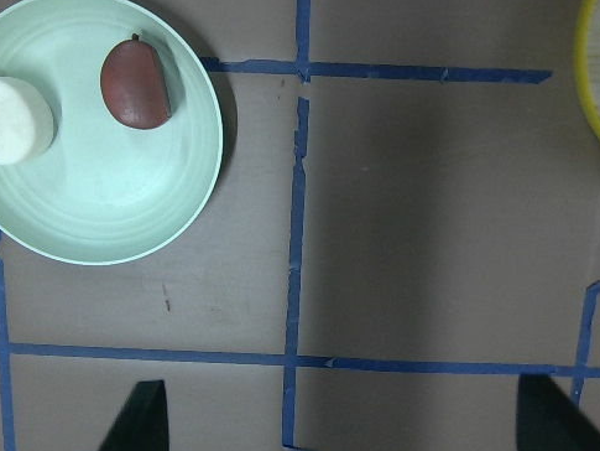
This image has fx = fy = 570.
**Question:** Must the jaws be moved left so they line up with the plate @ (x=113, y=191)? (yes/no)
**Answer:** yes

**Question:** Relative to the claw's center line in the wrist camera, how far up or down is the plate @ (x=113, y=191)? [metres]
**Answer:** Should be 0.022 m up.

